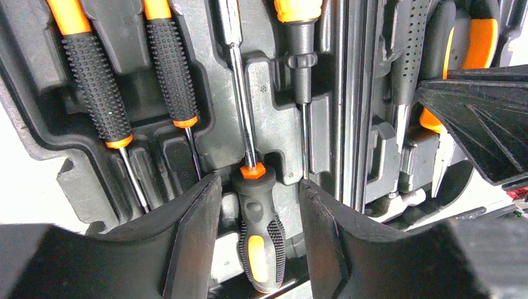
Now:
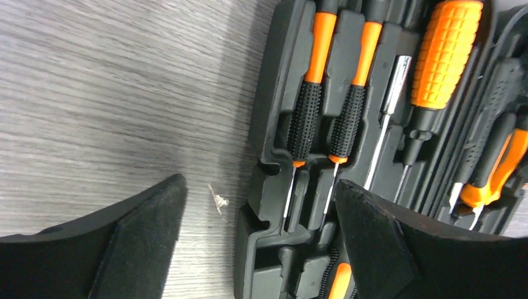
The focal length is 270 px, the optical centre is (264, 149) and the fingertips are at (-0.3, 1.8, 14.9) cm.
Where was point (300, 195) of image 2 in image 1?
[144, 177]
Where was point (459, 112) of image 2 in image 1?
[349, 15]
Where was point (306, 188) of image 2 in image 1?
[149, 168]
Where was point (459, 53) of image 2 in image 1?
out of view
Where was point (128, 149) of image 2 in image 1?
out of view
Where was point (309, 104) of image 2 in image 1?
[82, 66]
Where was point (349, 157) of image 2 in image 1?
[200, 116]
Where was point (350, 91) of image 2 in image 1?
[147, 30]
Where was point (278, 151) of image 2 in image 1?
[61, 139]
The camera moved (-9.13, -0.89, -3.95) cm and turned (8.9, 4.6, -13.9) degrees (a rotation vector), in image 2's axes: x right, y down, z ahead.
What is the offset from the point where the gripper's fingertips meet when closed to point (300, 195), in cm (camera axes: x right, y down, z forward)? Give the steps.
Same point in image 1: (144, 177)
Lens distortion: small
With the camera's turn undone = (144, 177) rotated by (-8.9, -4.6, 13.9) degrees = (106, 187)
Parallax in x = 106 − 300 = -194 px
Pixels from centre = 106 − 264 = -158 px
Depth = (focal length × move right − pixels from centre × move ahead) ÷ parallax = (270 × (-9.13) − (-158) × (-3.95)) ÷ (-194) = (-2465.1 − 624.1) ÷ (-194) = -3089.2 ÷ (-194) = 15.9 cm
Right of the camera = (x − centre x) × depth ÷ focal length = (300 − 264) × 15.9 ÷ 270 = 2.1 cm
Down from the camera = (y − centre y) × depth ÷ focal length = (195 − 149) × 15.9 ÷ 270 = 2.7 cm
From the fingertips = (right, down, depth) − fingertips = (2.1, 2.7, 15.9) − (-0.3, 1.8, 14.9) = (2.4, 0.9, 1.0) cm
Between the fingers? maybe
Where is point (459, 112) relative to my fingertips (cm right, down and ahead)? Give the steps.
Same point in image 1: (349, 15)
Lens distortion: small
With the camera's turn undone = (349, 15) rotated by (-8.9, -4.6, 13.9) degrees = (344, 85)
Parallax in x = 344 − 459 = -115 px
Pixels from centre = 344 − 264 = 80 px
Depth = (focal length × move right − pixels from centre × move ahead) ÷ parallax = (270 × (-9.13) − 80 × (-3.95)) ÷ (-115) = (-2465.1 − (-316)) ÷ (-115) = -2149.1 ÷ (-115) = 18.7 cm
Right of the camera ≈ 13.7 cm
Down from the camera ≈ -2.6 cm
From the fingertips = (right, down, depth) − fingertips = (13.7, -2.6, 18.7) − (-0.3, 1.8, 14.9) = (14.0, -4.4, 3.8) cm
Between the fingers? no
